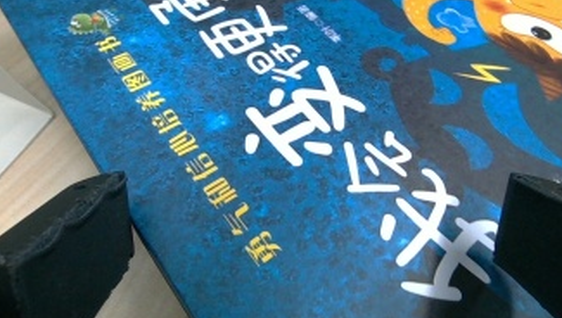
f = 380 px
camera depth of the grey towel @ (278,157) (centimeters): no grey towel in view
